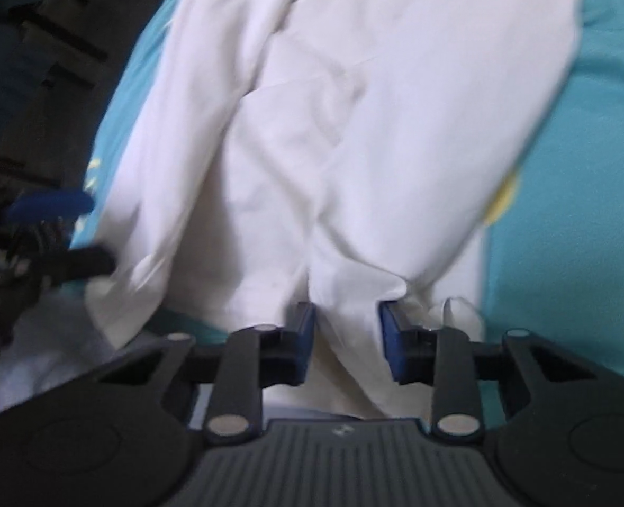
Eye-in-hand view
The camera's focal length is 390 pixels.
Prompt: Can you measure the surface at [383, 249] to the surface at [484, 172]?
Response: Somewhere around 5.9cm.

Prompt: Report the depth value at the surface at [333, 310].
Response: The depth is 14.5cm.

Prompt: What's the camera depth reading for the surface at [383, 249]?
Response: 17.1cm from the camera.

